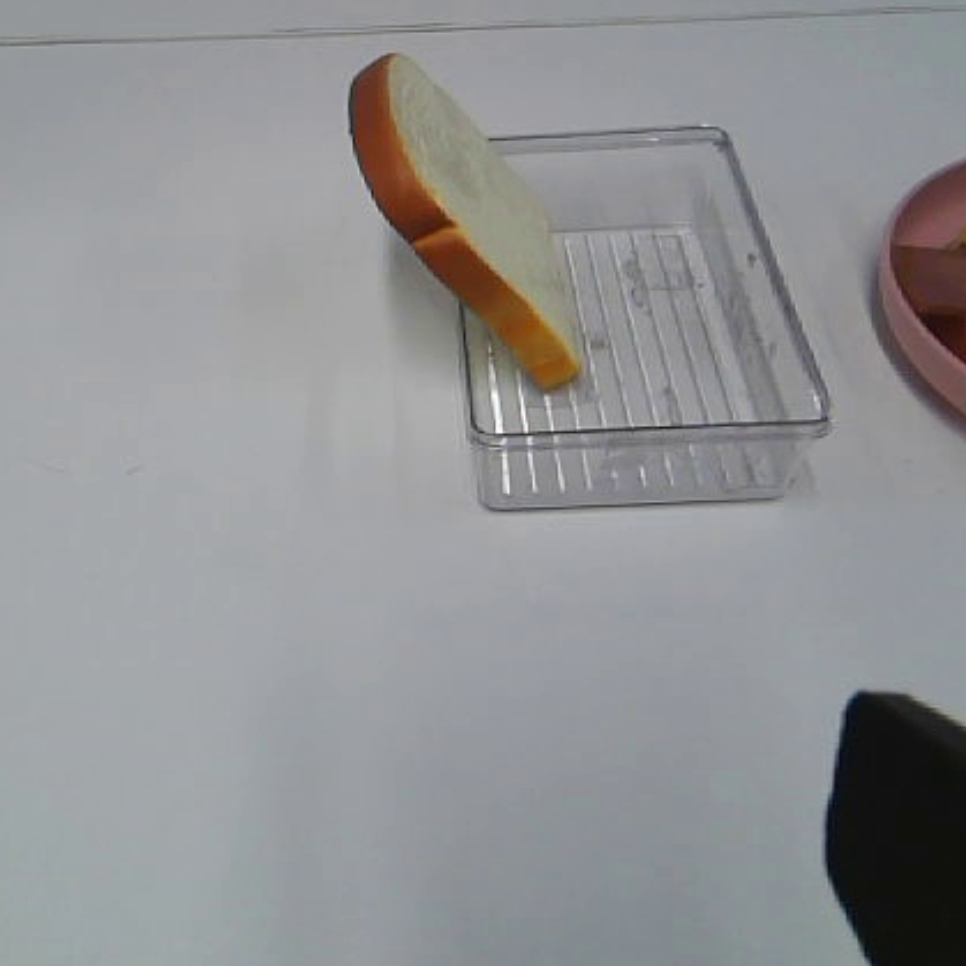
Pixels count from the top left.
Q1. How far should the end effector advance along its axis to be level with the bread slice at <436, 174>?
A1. 34.7cm

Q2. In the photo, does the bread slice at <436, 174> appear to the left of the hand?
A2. no

